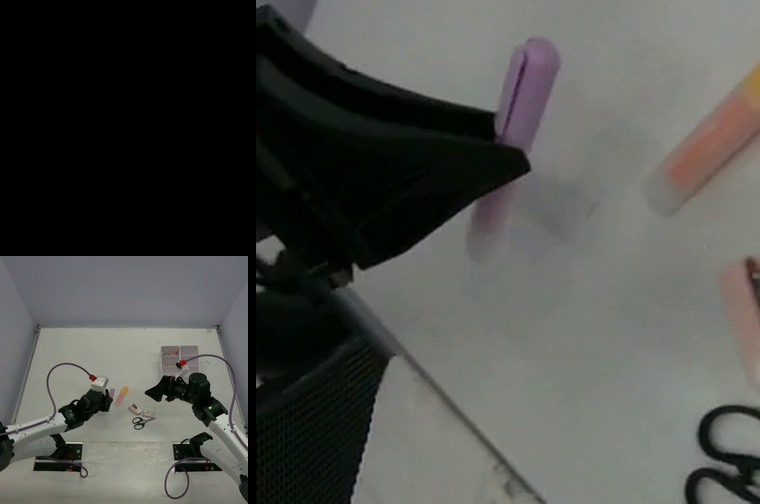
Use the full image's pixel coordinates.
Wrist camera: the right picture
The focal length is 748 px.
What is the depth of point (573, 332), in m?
0.415
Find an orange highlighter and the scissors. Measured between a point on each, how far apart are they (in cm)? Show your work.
Orange highlighter: pixel (747, 114), depth ≈ 34.7 cm
Scissors: pixel (738, 476), depth ≈ 33.1 cm
Offset across the image ≈ 16.4 cm
Depth offset = 34.7 - 33.1 = 1.6 cm
Distance = √(offset across the image² + depth offset²) = √(16.4² + 1.6²) = 16.5 cm
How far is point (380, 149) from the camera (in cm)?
28.9
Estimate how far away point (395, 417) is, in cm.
50.1
